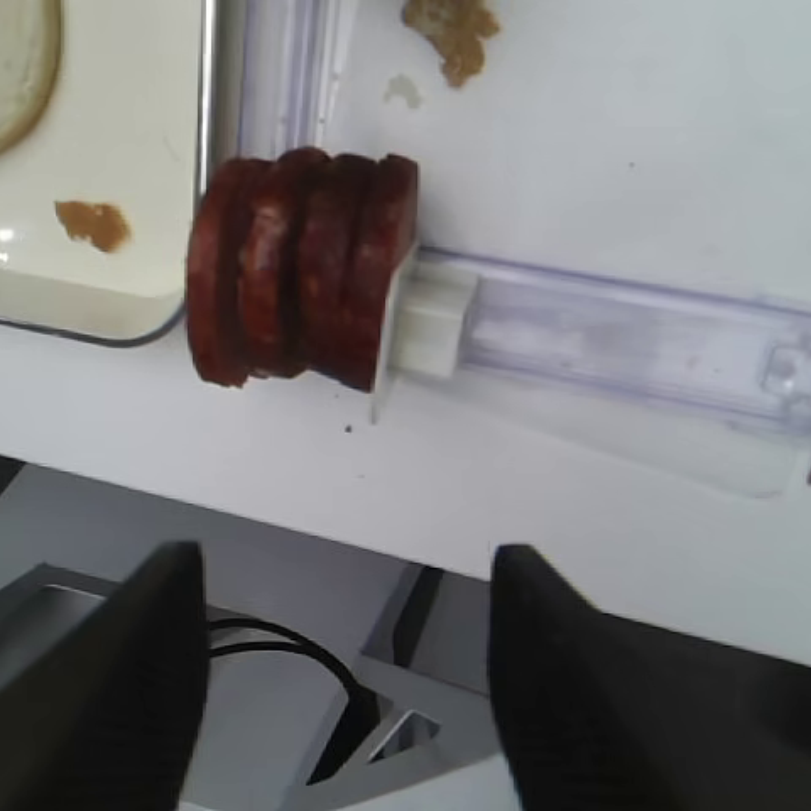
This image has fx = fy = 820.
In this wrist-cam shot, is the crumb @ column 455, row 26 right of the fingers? Yep.
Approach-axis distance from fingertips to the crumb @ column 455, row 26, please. 14.2cm.
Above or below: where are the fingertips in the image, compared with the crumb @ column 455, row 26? Below.
